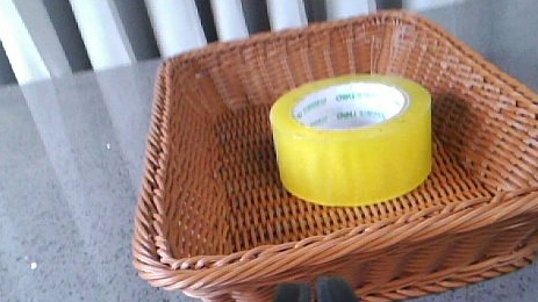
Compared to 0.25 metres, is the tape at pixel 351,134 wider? No
